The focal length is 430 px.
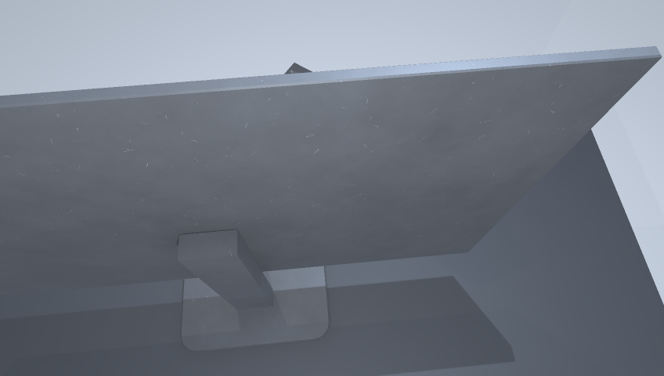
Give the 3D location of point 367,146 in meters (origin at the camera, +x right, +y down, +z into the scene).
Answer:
(0.024, -0.028, 0.293)

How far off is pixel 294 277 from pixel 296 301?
3.7 centimetres

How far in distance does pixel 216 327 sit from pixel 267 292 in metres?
0.11

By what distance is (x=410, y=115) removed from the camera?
0.864ft

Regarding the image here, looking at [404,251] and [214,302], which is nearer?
[404,251]

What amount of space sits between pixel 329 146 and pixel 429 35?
5.131ft

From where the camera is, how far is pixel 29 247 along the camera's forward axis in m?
0.40

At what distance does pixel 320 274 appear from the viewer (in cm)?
66.3

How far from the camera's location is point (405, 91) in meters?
0.24

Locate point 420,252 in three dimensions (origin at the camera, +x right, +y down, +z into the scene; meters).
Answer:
(0.113, 0.083, 0.549)

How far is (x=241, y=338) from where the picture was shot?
0.62 meters

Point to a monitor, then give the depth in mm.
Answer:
(283, 178), 325 mm

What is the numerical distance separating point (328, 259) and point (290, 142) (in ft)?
0.94

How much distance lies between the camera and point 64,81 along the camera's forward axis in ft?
5.23

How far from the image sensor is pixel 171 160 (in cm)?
28.5

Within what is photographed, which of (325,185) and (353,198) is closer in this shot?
(325,185)

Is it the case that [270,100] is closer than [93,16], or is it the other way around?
[270,100]

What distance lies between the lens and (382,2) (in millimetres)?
1767
